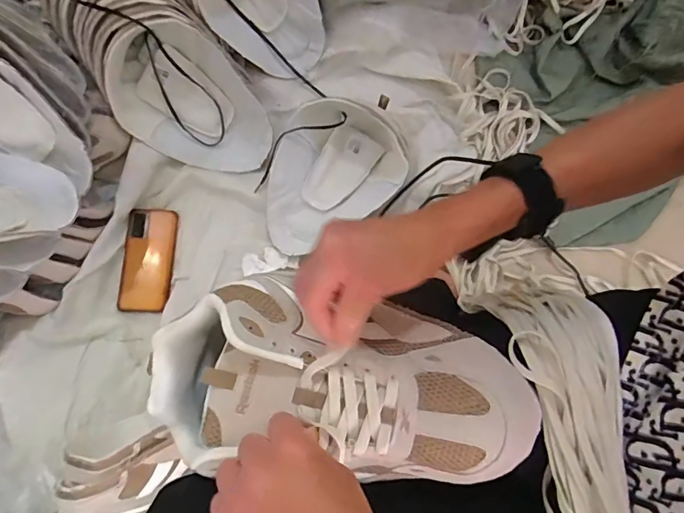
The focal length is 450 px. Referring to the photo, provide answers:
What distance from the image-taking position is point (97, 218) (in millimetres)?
693

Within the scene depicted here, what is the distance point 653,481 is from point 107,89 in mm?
784

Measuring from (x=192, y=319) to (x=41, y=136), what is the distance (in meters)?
0.469

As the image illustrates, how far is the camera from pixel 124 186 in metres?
0.695

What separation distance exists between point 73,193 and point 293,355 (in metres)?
0.497

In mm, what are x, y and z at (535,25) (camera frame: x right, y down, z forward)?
(335, -402, 784)

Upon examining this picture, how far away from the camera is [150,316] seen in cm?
71.1

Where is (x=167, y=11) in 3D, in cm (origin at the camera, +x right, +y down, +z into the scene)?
(-23.8, -33.4, 62.2)

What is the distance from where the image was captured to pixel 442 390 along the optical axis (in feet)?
1.010

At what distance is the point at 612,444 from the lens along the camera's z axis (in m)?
0.302

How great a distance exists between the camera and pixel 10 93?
0.602 m

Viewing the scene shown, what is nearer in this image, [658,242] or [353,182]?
[353,182]

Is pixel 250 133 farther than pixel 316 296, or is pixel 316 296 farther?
pixel 250 133

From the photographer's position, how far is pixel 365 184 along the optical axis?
0.715 metres

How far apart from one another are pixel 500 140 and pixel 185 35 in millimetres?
509

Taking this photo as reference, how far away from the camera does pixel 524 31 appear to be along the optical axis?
2.569 ft

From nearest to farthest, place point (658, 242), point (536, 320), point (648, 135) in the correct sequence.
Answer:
point (648, 135)
point (536, 320)
point (658, 242)

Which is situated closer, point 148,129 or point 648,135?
point 648,135

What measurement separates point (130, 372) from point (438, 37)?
74.7cm

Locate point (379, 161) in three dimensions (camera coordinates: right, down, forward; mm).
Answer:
(60, -154, 729)

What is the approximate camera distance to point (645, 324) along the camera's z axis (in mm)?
328

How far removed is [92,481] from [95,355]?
233mm

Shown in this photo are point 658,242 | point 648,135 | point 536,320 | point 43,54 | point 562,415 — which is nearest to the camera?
point 648,135
